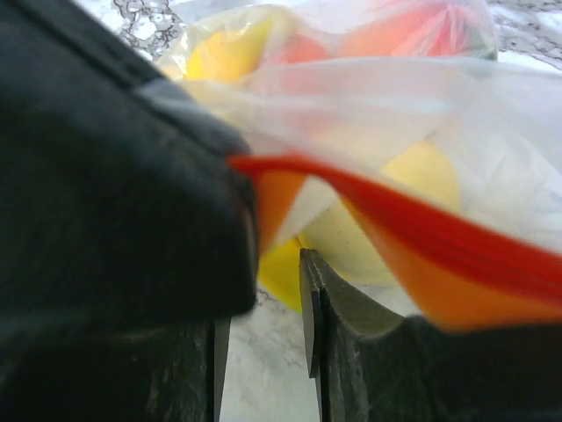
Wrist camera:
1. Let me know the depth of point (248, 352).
~20.9 cm
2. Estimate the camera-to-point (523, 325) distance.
~3.4 cm
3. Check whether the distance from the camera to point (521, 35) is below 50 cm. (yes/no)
Yes
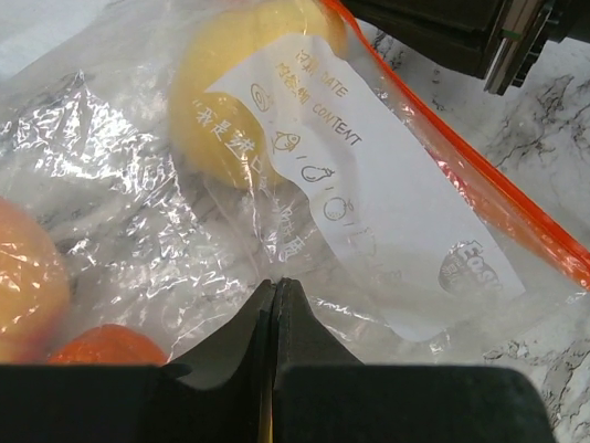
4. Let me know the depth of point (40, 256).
~15.1 cm
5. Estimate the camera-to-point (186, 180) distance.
~22.5 cm
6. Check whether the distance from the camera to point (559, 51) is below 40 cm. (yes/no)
Yes
